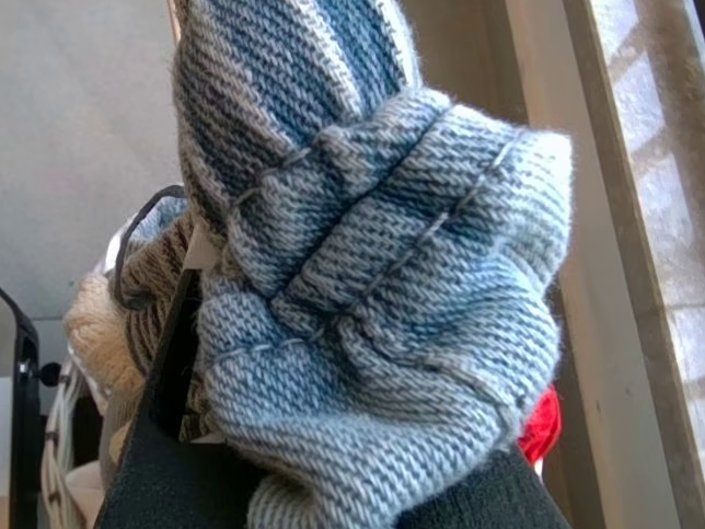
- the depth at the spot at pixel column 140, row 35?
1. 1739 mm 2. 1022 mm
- 2. 1022 mm
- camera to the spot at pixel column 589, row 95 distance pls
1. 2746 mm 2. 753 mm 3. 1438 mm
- 2. 753 mm
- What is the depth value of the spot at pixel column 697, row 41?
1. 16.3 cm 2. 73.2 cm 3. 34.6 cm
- 2. 73.2 cm
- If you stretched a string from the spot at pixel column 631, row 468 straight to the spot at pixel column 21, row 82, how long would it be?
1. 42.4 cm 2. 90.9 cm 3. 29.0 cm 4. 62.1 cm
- 2. 90.9 cm
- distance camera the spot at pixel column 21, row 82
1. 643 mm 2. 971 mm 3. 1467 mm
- 2. 971 mm
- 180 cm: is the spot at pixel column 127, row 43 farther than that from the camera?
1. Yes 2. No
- 2. No
